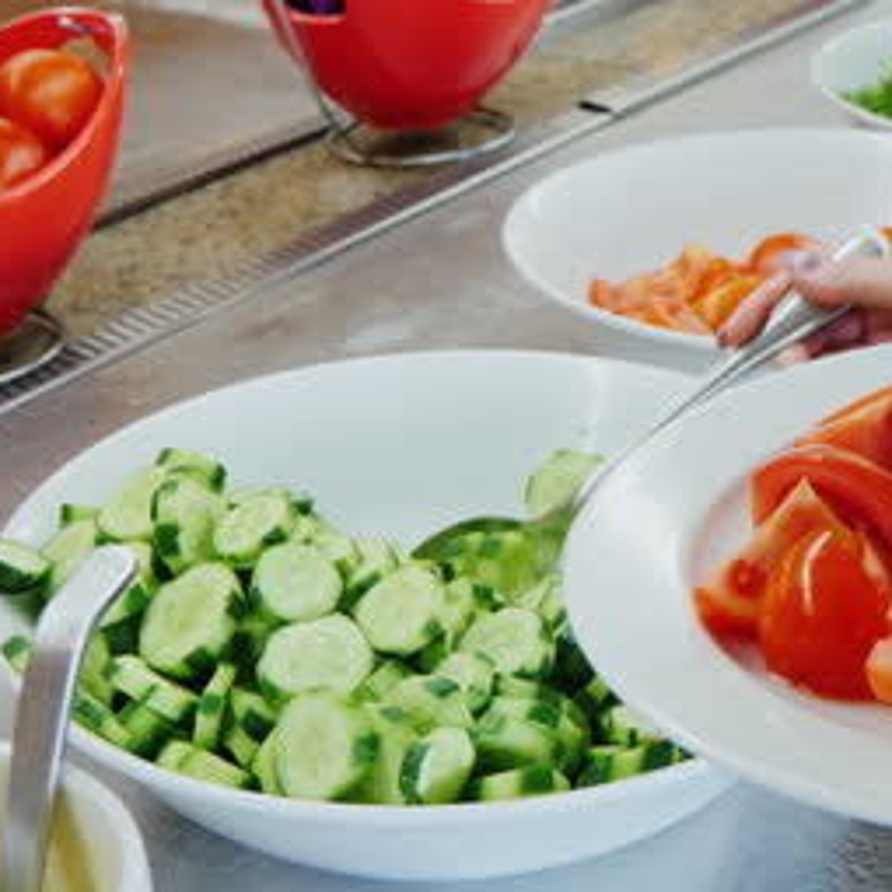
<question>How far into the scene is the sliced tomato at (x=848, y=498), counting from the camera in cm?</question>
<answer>84.1</answer>
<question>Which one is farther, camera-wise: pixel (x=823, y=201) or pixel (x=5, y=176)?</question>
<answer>pixel (x=823, y=201)</answer>
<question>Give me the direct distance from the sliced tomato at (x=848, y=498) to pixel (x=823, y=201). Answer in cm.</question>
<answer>50.6</answer>
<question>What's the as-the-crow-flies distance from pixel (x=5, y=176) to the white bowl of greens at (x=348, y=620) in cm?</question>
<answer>35.5</answer>
